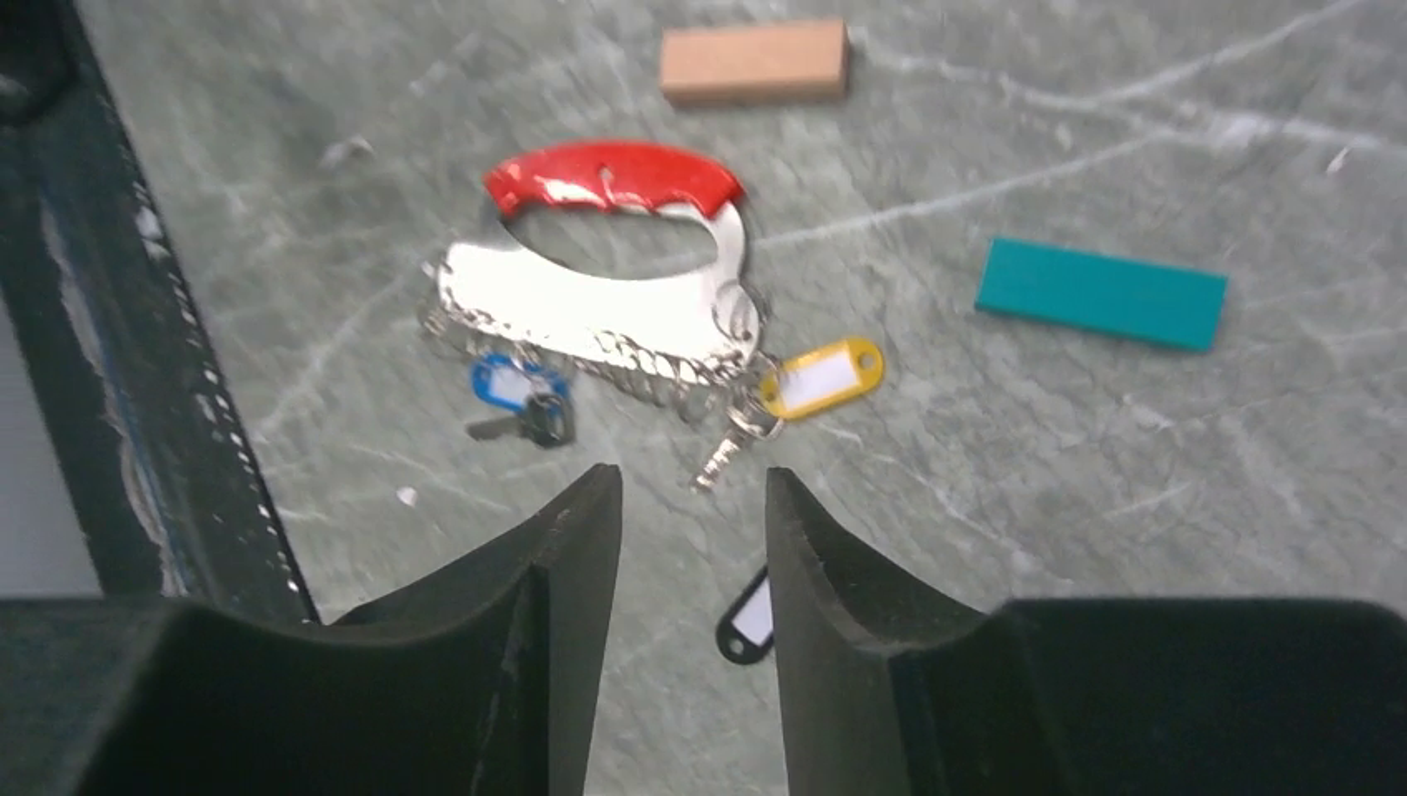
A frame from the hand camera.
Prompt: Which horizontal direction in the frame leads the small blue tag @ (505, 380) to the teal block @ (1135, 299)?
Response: right

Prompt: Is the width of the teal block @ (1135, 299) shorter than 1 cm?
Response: no

